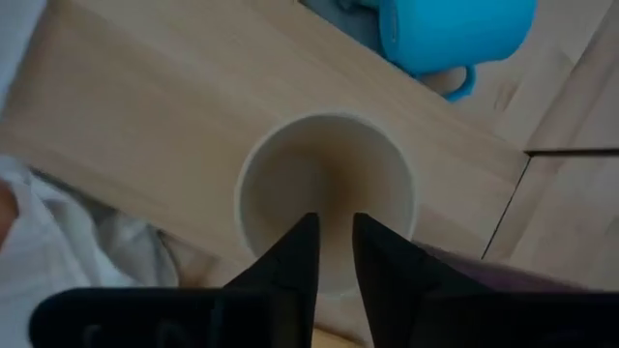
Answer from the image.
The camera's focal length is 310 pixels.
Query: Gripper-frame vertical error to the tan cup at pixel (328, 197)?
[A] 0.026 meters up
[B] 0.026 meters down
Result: B
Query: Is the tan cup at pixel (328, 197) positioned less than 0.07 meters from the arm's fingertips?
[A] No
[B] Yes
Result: A
